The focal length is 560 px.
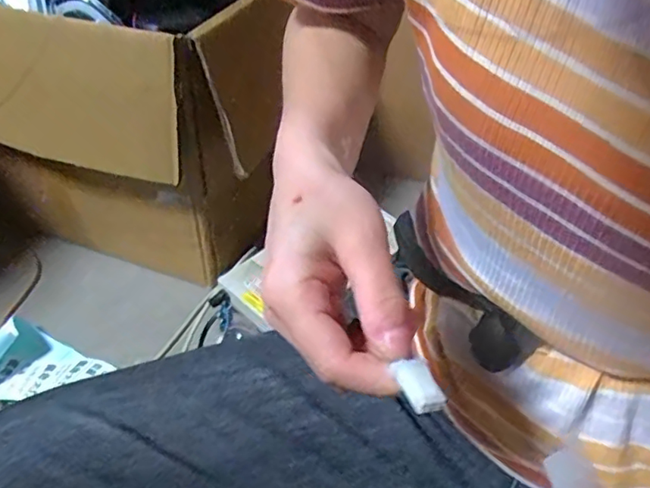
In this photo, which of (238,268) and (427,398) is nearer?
(427,398)

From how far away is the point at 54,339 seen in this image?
35.65 inches

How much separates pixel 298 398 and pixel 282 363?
0.028m

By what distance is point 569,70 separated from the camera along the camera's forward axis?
21.5 centimetres

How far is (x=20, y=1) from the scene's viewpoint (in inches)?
33.07

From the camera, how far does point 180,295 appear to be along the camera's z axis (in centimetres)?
103.3

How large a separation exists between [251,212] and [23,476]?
691 millimetres

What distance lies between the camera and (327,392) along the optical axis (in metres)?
0.412

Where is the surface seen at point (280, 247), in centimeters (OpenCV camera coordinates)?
(-1.7, 0.1, 21.7)

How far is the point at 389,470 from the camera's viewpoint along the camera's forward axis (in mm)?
405

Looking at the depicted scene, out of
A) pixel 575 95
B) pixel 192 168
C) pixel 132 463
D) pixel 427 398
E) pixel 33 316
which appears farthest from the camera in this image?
pixel 33 316

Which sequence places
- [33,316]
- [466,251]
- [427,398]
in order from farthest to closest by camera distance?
[33,316] → [466,251] → [427,398]

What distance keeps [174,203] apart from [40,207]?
1.034 feet

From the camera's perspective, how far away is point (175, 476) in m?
0.379

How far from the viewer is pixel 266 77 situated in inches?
32.63

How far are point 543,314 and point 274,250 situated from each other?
0.549ft

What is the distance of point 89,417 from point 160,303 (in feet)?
2.103

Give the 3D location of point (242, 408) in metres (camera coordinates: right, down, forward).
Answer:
(-0.058, 0.116, 0.396)

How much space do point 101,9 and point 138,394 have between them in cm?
57.0

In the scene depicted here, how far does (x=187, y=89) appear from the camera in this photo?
72.3 centimetres

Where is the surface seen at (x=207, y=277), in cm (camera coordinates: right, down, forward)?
(-20.5, 5.9, 99.0)

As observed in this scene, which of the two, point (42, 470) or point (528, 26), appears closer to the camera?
point (528, 26)

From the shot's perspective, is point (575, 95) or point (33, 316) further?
point (33, 316)
